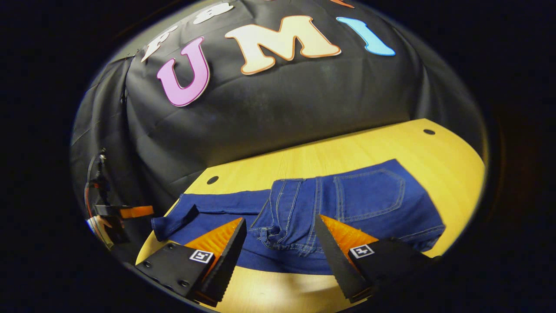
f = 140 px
Compared with the spot at pixel (202, 66), the spot at pixel (183, 119) is farther from the lens by 11 cm.
Compared with the spot at pixel (312, 74), the spot at pixel (254, 146) is farther from the lens by 16 cm.
The range from the camera to the spot at pixel (292, 213) is 19 cm.
The spot at pixel (288, 246) lies at roughly 15 cm from the camera.
The range from the camera to the spot at pixel (258, 246) is 16 cm.
The actual distance between the spot at pixel (202, 66) and the spot at pixel (254, 146) is close to 42 cm.
